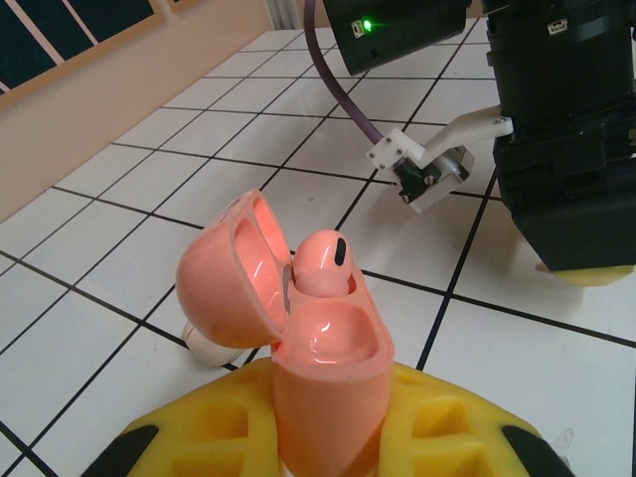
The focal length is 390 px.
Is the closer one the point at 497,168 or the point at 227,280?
the point at 227,280

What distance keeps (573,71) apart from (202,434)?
0.198 meters

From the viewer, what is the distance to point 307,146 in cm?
42.2

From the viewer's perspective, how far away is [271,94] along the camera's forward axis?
54.0 cm

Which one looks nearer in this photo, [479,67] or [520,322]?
[520,322]

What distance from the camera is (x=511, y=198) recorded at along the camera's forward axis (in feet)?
0.646

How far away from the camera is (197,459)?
5.6cm

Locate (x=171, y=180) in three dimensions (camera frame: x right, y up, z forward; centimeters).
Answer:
(-16.2, 6.7, 43.8)

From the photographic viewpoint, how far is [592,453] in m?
0.177

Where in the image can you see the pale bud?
(204, 343)

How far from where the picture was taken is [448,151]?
230 mm

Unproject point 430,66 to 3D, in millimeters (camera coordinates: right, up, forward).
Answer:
(144, 220, 491)

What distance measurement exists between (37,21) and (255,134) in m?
0.283

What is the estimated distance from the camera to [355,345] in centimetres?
7.3

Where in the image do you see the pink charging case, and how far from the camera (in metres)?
(328, 388), 0.059 metres

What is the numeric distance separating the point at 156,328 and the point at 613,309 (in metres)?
0.296

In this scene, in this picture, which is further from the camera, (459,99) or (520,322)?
(459,99)

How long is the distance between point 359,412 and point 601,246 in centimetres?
18.2

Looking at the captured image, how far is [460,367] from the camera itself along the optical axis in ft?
0.715

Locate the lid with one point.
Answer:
[224, 283]
